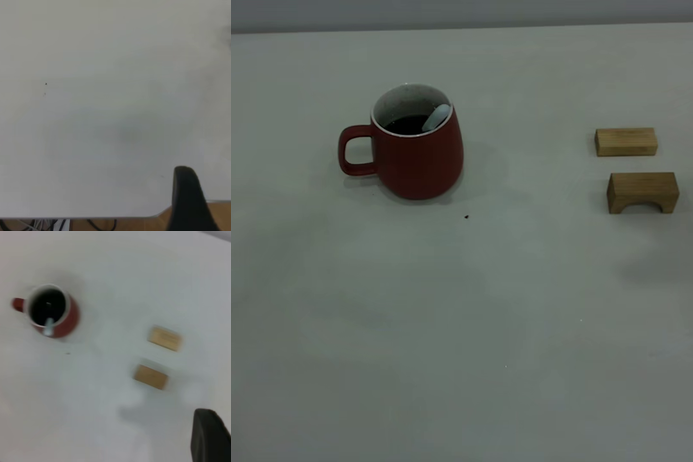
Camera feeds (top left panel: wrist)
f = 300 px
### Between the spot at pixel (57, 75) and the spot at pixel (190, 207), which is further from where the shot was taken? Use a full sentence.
Looking at the spot at pixel (190, 207) and the spot at pixel (57, 75), the one further back is the spot at pixel (57, 75).

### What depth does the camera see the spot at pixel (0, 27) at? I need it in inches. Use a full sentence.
In this image, the depth of the spot at pixel (0, 27) is roughly 24.2 inches.

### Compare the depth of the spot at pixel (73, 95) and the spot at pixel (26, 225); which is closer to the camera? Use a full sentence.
Depth-wise, of the spot at pixel (73, 95) and the spot at pixel (26, 225), the nearer is the spot at pixel (73, 95).

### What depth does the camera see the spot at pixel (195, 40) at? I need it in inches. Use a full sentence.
The spot at pixel (195, 40) lies at roughly 23.1 inches from the camera.

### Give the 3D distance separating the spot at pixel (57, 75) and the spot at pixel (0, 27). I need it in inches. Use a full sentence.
The spot at pixel (57, 75) and the spot at pixel (0, 27) are 6.5 inches apart.

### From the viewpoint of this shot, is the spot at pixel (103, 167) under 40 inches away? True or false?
True

